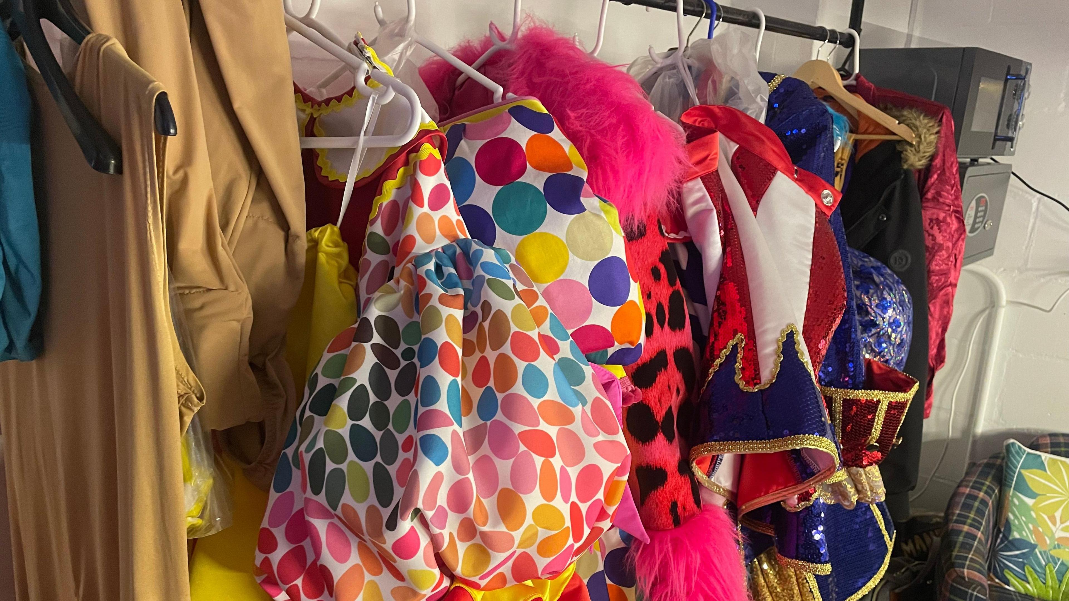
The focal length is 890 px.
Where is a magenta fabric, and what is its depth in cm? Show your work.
Pixel: (935, 219)
Edge pixels: (919, 97), (929, 412)
Size in pixels = √((929 − 919)² + (412 − 97)²) = 315 px
Real size ≈ 76.8 cm
Distance from the camera = focal length × real size / size in pixels = 890 × 76.8 / 315 = 217.0 cm
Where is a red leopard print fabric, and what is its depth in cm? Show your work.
Pixel: (660, 385)
Edge pixels: (653, 216), (666, 528)
Size in pixels = √((666 − 653)² + (528 − 216)²) = 312 px
Real size ≈ 49.6 cm
Distance from the camera = focal length × real size / size in pixels = 890 × 49.6 / 312 = 141.5 cm
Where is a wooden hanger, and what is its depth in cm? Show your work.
Pixel: (849, 100)
Edge pixels: (802, 64), (914, 141)
Size in pixels = √((914 − 802)² + (141 − 64)²) = 136 px
Real size ≈ 32.4 cm
Distance from the camera = focal length × real size / size in pixels = 890 × 32.4 / 136 = 212.0 cm
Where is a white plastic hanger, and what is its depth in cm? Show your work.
Pixel: (360, 87)
Edge pixels: (287, 0), (401, 144)
Size in pixels = √((401 − 287)² + (144 − 0)²) = 184 px
Real size ≈ 25.3 cm
Distance from the camera = focal length × real size / size in pixels = 890 × 25.3 / 184 = 122.4 cm
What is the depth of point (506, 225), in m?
1.240
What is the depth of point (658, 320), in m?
1.410
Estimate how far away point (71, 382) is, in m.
1.138
